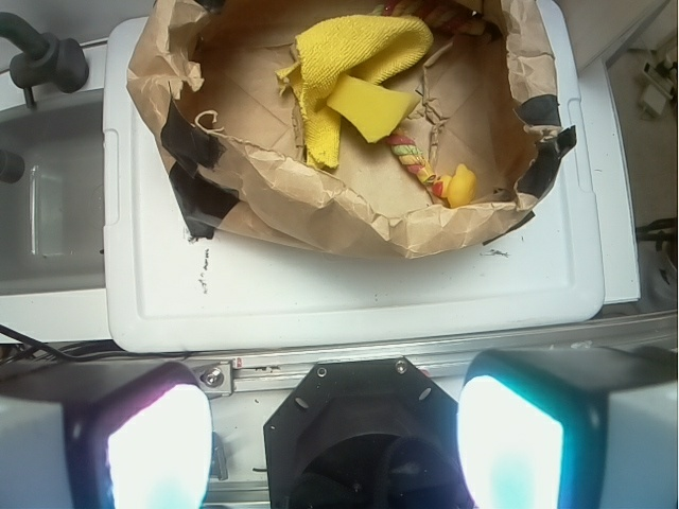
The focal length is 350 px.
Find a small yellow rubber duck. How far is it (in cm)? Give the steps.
Location: (462, 186)
Opposite edges: (444, 199), (471, 172)
Size in pixels = √((471 - 444)² + (199 - 172)²) = 38 px
True size ≈ 2.8 cm
Depth = focal length × true size / size in pixels = 350 × 2.8 / 38 = 25.8 cm
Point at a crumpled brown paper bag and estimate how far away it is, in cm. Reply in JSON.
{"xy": [319, 207], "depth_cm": 17.4}
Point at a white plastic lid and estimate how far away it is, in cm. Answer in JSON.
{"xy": [319, 298], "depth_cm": 28.7}
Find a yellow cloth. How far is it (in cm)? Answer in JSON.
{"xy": [355, 54], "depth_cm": 23.9}
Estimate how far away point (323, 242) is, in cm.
19.8
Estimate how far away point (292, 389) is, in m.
0.29
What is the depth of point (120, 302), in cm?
29.4
